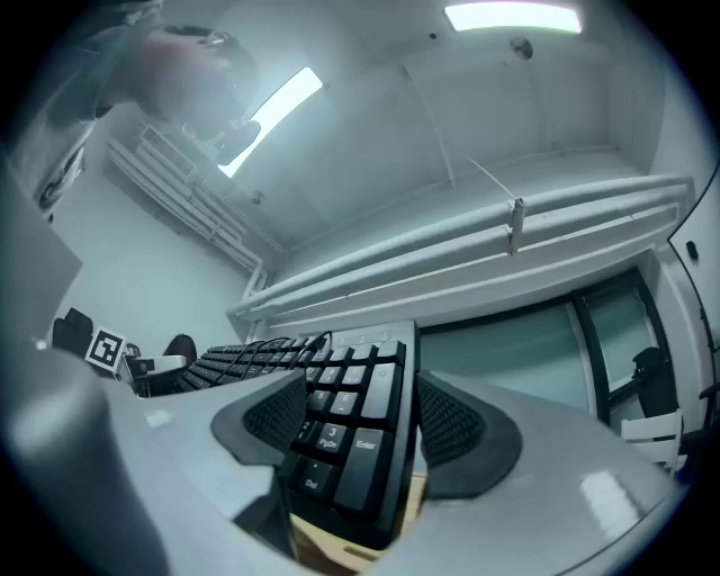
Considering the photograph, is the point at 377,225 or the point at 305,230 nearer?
the point at 377,225

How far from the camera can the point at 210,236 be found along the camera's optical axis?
168.9 cm

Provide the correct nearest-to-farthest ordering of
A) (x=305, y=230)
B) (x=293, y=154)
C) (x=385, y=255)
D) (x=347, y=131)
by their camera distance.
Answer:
(x=385, y=255)
(x=347, y=131)
(x=293, y=154)
(x=305, y=230)

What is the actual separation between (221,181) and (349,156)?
167.8 centimetres

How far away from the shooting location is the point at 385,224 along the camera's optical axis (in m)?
1.74

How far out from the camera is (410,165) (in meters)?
1.50

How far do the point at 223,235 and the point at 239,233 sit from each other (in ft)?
0.80

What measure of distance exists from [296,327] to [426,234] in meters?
1.62

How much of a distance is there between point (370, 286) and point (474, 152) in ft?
5.61

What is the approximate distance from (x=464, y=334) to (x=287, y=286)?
1.47 m

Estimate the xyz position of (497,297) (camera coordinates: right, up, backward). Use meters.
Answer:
(0.884, -0.066, -0.917)

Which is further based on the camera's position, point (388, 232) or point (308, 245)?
point (308, 245)

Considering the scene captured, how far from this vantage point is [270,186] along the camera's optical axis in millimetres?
1763

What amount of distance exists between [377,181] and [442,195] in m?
0.71

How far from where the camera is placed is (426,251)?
96.7cm

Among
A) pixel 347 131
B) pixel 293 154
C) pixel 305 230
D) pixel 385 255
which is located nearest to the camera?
pixel 385 255

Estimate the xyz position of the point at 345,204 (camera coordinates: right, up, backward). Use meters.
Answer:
(-0.176, 1.020, -1.952)

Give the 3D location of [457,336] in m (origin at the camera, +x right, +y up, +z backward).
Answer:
(0.783, -0.401, -1.235)

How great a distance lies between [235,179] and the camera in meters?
1.62

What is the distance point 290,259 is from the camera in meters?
2.52

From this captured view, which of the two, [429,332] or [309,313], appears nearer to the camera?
[429,332]

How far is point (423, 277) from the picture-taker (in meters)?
1.14

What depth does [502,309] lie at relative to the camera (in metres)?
1.04
